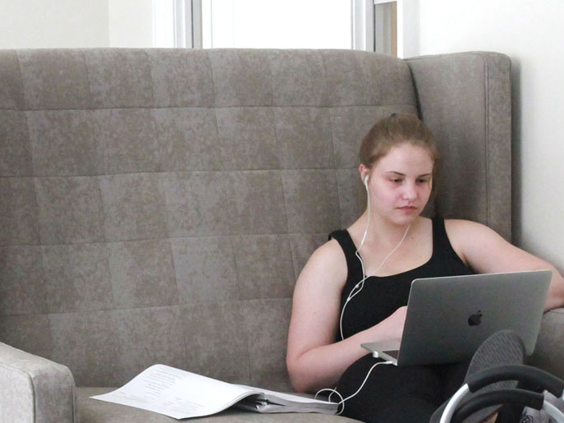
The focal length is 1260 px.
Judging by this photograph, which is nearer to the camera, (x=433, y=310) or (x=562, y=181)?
(x=433, y=310)

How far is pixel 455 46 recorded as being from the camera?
2.81 m

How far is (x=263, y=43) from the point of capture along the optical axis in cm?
383

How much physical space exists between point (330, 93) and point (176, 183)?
38 centimetres

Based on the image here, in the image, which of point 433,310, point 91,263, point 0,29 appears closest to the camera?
point 433,310

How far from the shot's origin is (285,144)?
8.27ft

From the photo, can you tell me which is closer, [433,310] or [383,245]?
[433,310]

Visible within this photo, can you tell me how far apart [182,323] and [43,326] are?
10.3 inches

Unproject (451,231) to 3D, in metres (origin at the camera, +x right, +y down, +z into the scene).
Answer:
(0.33, 0.04, 2.44)

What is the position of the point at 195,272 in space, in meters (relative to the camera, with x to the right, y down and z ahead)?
(-0.16, 0.12, 2.44)

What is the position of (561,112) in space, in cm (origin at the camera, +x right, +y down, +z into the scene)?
(56, -20, 247)

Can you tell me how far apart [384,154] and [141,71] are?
0.50 meters

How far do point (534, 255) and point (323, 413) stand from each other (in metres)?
0.74

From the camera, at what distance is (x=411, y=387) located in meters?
2.08

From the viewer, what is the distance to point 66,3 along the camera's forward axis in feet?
14.9

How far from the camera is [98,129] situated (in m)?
2.39

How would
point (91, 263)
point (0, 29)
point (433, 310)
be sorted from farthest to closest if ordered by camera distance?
1. point (0, 29)
2. point (91, 263)
3. point (433, 310)

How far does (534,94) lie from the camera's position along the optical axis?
2.55m

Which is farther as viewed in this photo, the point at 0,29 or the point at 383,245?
the point at 0,29

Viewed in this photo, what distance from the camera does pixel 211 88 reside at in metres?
2.49

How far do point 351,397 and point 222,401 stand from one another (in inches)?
9.0

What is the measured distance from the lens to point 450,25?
281 centimetres

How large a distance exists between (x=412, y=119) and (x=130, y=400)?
0.75 m
